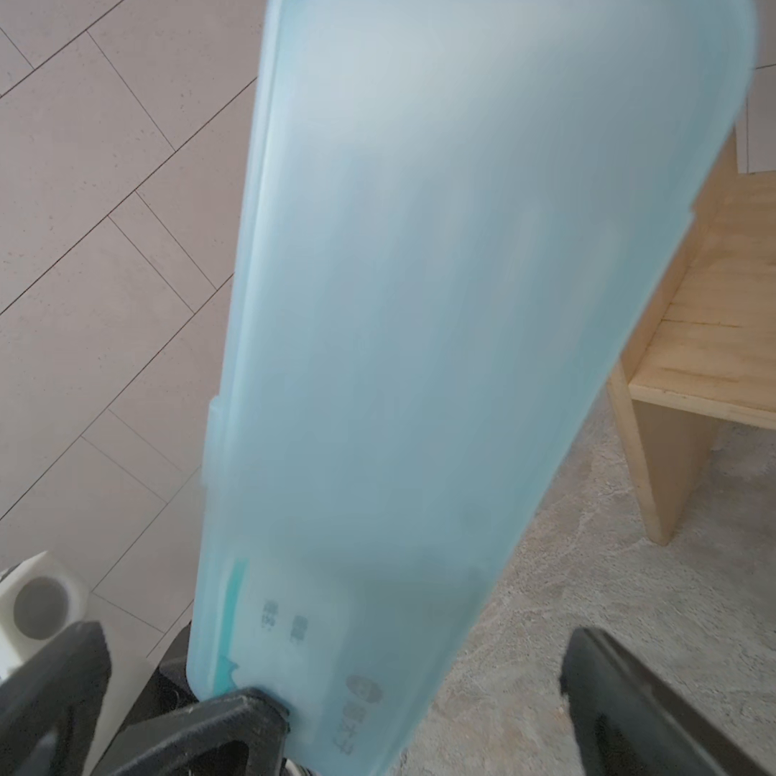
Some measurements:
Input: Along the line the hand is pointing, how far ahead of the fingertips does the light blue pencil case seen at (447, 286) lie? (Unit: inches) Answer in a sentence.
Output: Only counting the approach direction, the light blue pencil case seen at (447, 286) is forward of the fingertip plane by 0.8 inches.
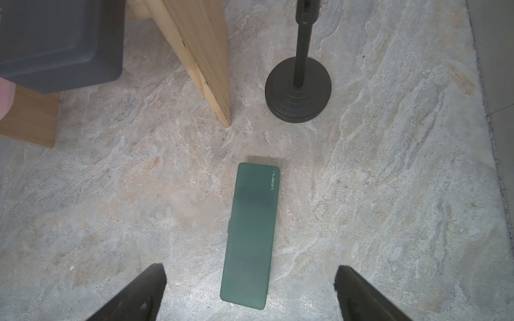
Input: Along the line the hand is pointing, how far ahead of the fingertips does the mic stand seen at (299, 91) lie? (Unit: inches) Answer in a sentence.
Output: Only counting the approach direction, the mic stand seen at (299, 91) is forward of the fingertip plane by 10.5 inches.
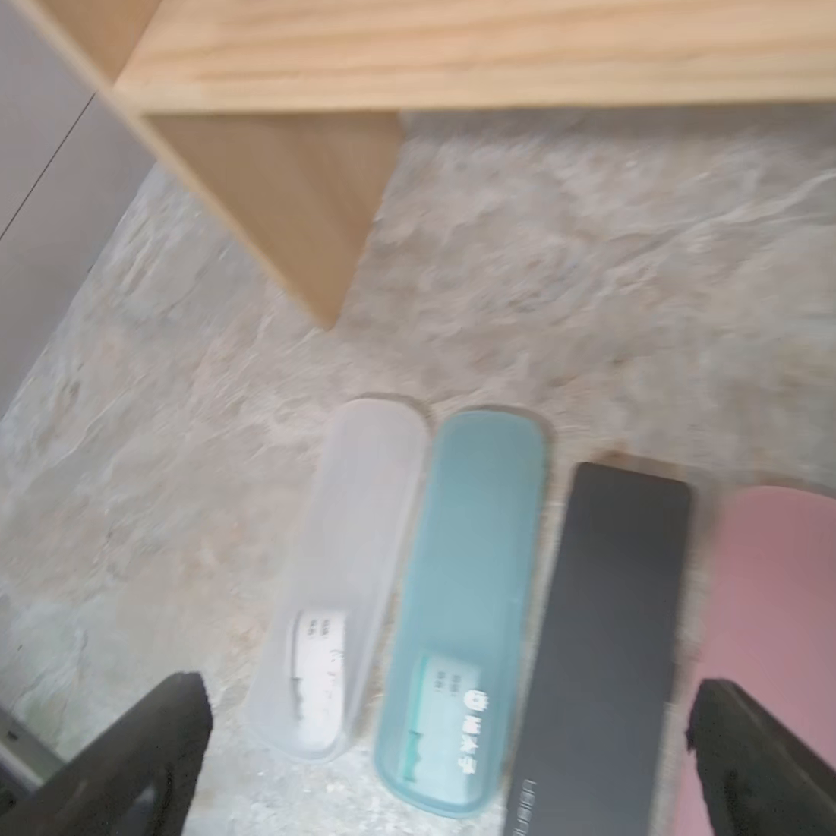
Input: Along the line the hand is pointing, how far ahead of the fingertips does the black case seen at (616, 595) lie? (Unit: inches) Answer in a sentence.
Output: Only counting the approach direction, the black case seen at (616, 595) is forward of the fingertip plane by 6.0 inches.
